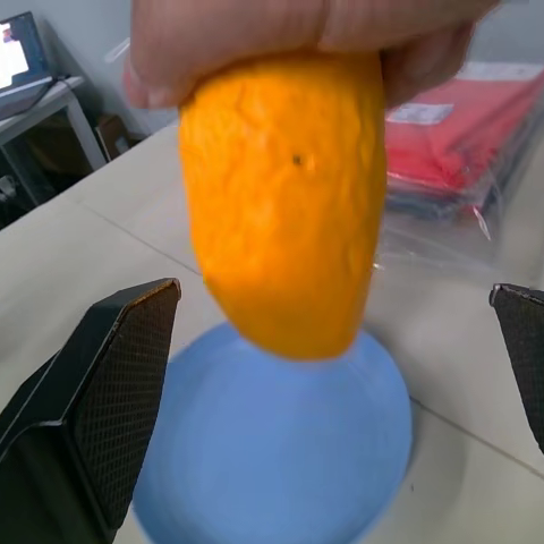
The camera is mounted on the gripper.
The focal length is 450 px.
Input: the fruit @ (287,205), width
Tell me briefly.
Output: Close to 46 mm.
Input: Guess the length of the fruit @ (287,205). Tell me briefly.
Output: Roughly 69 mm.
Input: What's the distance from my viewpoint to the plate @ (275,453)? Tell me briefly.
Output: Roughly 300 mm from the viewpoint.
